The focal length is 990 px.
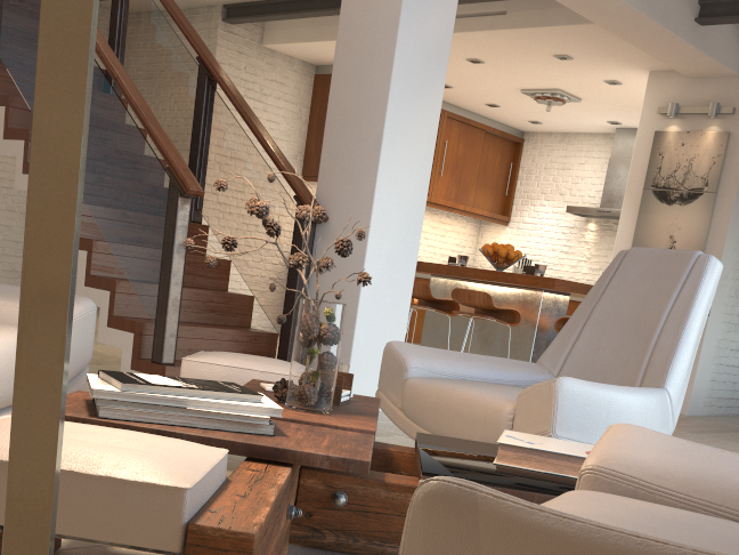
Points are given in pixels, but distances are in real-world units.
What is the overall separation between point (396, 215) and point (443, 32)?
1.00 metres

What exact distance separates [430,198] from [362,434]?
990 centimetres

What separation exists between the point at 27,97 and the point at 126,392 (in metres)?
4.64

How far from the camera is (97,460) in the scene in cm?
142

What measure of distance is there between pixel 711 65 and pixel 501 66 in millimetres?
2075

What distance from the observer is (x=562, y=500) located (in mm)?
1572

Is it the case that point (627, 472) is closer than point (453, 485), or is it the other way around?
point (453, 485)

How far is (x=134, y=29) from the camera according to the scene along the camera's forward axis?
7058mm

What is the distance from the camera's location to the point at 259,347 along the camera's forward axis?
19.3 feet

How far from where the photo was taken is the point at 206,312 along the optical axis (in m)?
5.88

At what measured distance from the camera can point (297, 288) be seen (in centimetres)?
578

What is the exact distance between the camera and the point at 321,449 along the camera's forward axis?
1.98 meters

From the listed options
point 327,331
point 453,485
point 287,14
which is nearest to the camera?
point 453,485

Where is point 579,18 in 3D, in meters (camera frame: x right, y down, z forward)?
(1.58, -1.88, 8.19)

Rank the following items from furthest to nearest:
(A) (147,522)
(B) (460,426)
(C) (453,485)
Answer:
(B) (460,426)
(A) (147,522)
(C) (453,485)

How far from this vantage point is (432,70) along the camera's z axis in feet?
19.1

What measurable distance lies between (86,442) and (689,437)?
6.01m

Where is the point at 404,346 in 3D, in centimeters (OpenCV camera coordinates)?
(13, 26, 376)

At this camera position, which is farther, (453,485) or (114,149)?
(114,149)

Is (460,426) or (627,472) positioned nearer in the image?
(627,472)

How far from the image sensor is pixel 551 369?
3917 mm

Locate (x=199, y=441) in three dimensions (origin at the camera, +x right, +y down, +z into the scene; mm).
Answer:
(-338, 318, 1942)

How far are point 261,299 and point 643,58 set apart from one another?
4.49m
